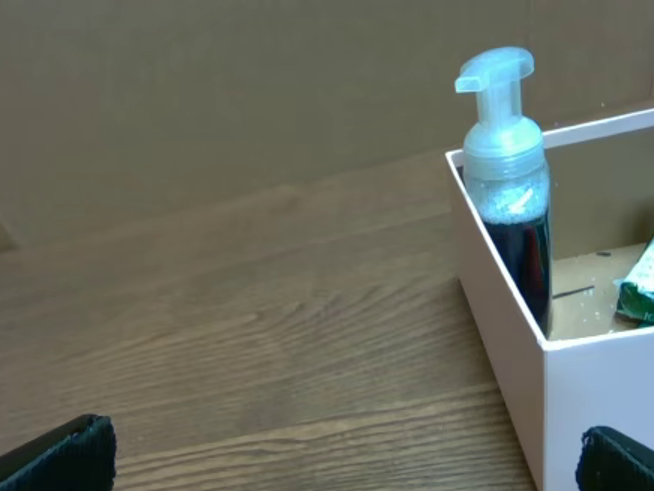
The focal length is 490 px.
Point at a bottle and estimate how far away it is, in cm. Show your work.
Position in the image: (504, 164)
Endpoints: (471, 199), (548, 188)
Span in pixels = √((548 - 471)² + (199 - 188)²) = 78 px
Real span ≈ 4.0 cm
Depth = focal length × real span / span in pixels = 490 × 4.0 / 78 = 25.1 cm
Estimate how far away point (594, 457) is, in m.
0.09
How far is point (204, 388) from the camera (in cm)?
33.8
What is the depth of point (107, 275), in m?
0.51
